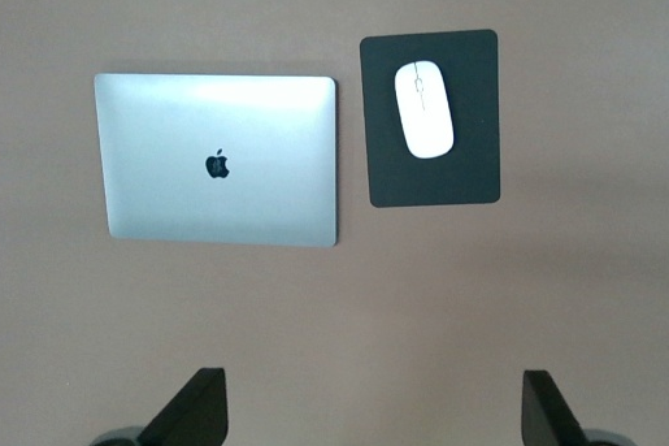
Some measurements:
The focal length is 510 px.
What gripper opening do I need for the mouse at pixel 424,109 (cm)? about 6.0 cm
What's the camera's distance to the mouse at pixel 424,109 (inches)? about 23.2 in
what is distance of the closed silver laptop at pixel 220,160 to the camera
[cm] about 63.4 cm
